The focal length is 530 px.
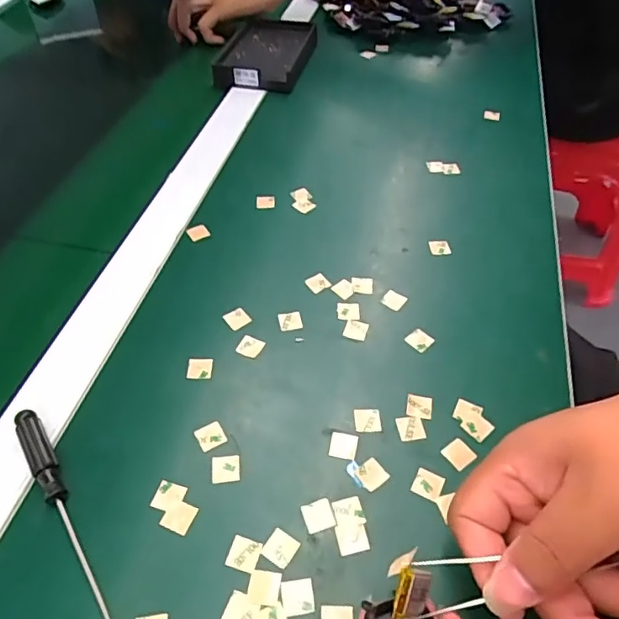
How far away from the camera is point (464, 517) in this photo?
9.59 inches

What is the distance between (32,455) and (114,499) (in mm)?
53

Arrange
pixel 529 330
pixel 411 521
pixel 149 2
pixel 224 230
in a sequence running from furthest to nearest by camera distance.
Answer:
1. pixel 149 2
2. pixel 224 230
3. pixel 529 330
4. pixel 411 521

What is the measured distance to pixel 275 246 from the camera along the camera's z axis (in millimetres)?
430

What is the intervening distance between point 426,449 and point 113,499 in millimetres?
178

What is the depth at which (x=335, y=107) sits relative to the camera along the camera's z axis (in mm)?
590

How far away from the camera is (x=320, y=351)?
36.1 cm

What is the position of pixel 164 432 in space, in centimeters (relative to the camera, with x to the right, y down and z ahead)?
(-8.6, 7.3, 31.9)

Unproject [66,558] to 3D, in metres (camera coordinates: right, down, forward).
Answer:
(-0.122, 0.125, 0.268)

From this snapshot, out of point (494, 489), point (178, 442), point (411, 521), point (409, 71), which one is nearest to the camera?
point (494, 489)

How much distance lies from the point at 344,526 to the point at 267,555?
1.69 inches

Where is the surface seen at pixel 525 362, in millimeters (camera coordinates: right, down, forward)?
(143, 35, 354)

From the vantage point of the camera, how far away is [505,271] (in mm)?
416

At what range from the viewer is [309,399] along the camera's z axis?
0.336 metres

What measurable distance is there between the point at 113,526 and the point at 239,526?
0.066m

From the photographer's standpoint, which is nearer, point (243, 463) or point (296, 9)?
point (243, 463)

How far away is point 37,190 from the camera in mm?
1923

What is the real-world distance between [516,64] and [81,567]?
0.691 metres

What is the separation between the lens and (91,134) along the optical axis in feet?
5.755

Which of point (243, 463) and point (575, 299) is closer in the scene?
point (243, 463)

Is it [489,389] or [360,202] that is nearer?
[489,389]

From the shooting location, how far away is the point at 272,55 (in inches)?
24.33

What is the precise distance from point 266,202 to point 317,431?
0.223 m
